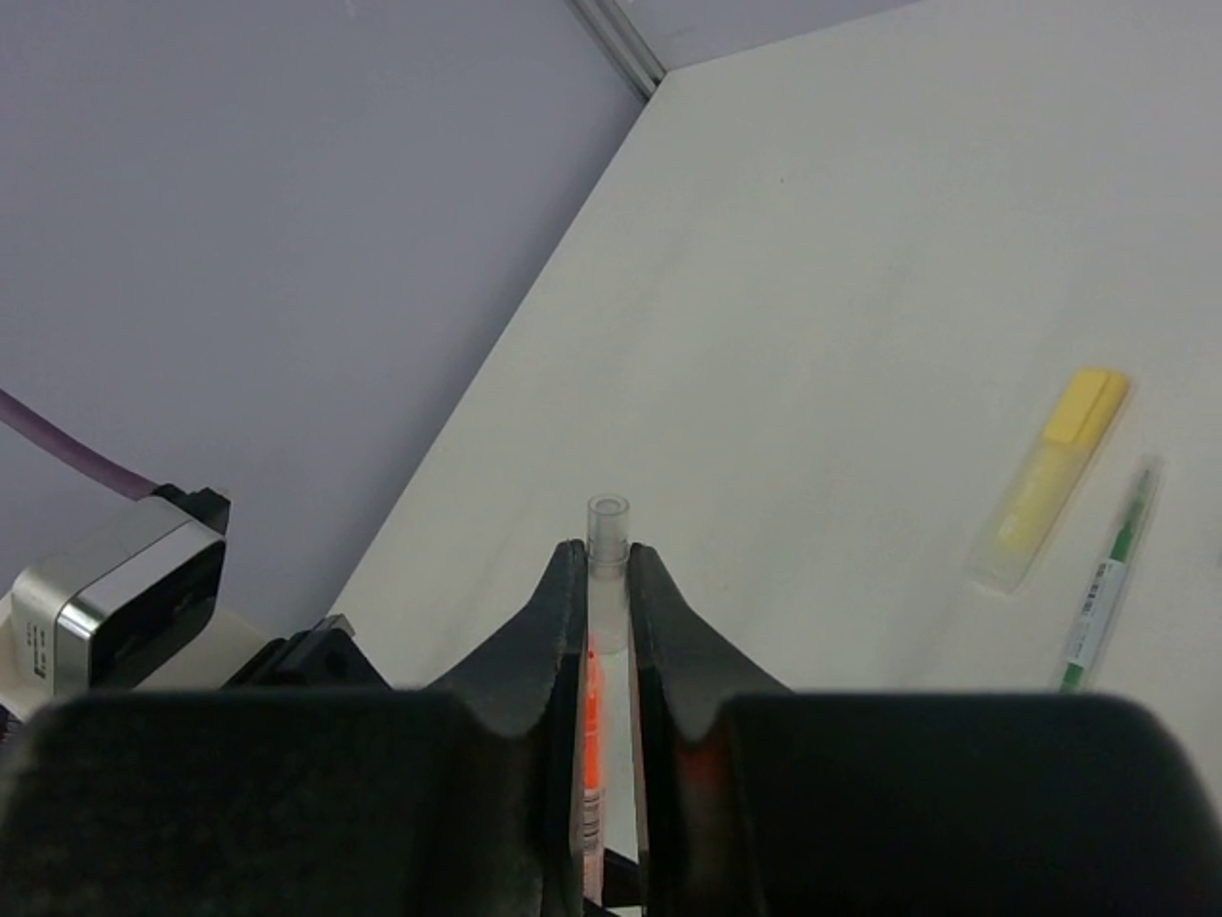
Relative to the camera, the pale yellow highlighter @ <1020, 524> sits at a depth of 34 centimeters.
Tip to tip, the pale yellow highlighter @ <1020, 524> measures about 11 centimeters.
